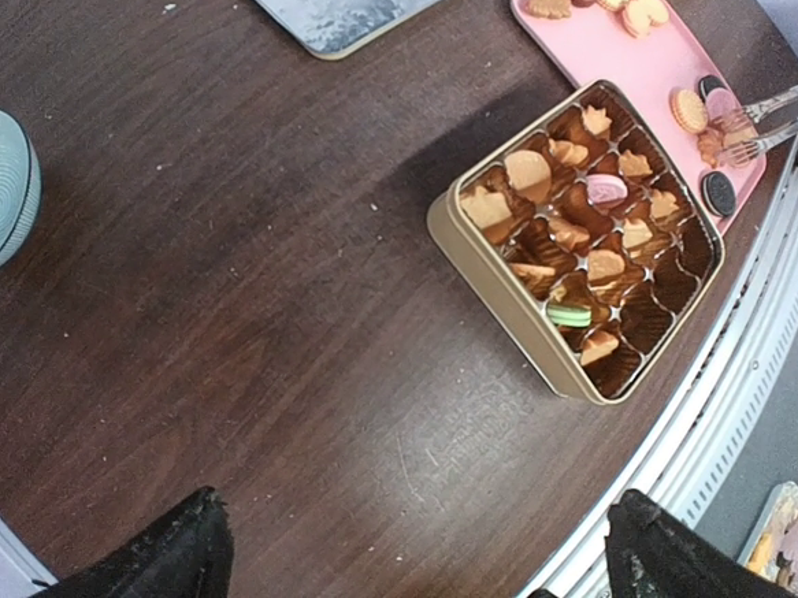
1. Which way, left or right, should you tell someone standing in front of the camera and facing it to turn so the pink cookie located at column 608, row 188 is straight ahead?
left
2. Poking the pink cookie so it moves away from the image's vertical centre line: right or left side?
left
